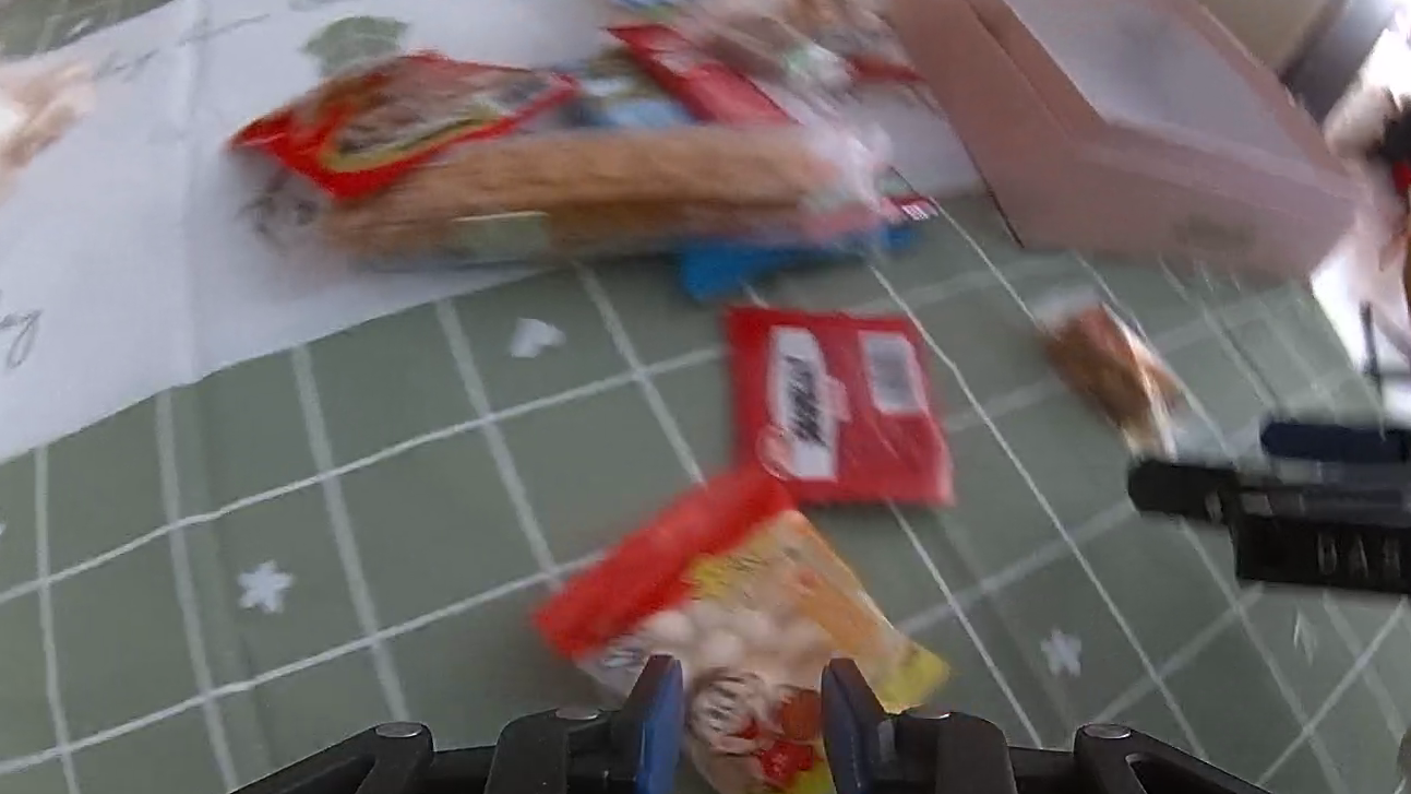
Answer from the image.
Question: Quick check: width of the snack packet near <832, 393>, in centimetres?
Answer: Maybe 6.0 centimetres.

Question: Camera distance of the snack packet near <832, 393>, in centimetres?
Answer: Estimated at 23.8 centimetres.

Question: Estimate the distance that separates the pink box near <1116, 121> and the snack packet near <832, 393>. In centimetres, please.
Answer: About 15.1 centimetres, straight-line.

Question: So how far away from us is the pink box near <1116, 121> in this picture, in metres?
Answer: It's about 0.253 metres away.

